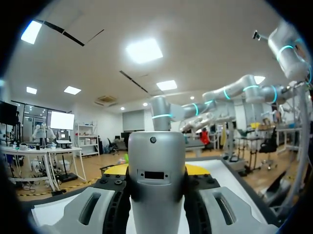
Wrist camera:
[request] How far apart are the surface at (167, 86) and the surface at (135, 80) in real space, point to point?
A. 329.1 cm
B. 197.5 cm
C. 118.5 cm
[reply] C
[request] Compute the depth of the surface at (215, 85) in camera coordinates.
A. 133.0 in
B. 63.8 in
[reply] A
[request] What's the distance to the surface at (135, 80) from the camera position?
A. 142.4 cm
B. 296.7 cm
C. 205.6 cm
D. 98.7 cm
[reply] B
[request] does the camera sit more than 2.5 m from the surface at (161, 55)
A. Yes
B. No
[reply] B
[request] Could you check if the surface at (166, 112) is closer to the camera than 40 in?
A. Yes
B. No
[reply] A
